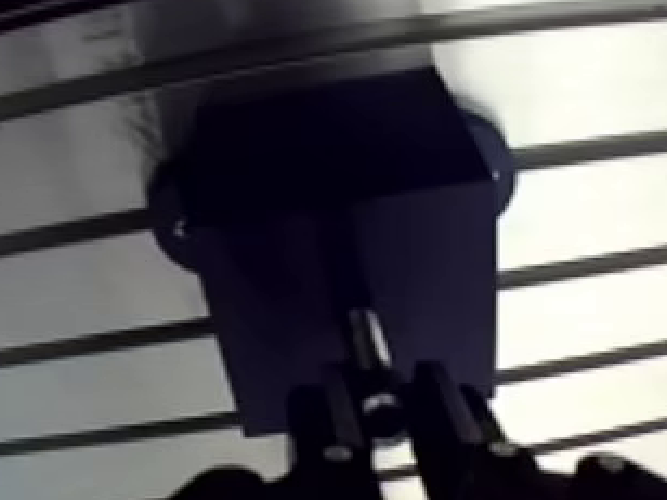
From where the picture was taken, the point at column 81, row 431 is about 325 mm away.
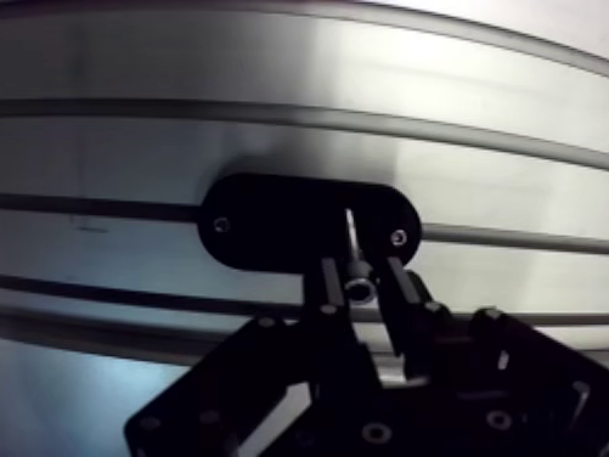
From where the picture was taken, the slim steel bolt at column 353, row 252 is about 189 mm away.
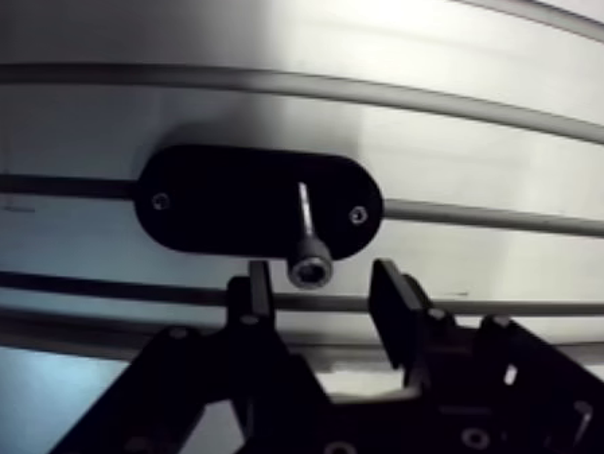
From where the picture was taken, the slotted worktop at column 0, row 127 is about 191 mm away.
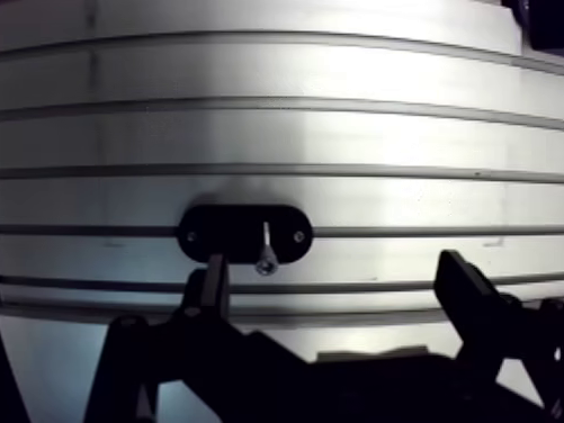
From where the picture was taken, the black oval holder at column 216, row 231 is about 323 mm away.
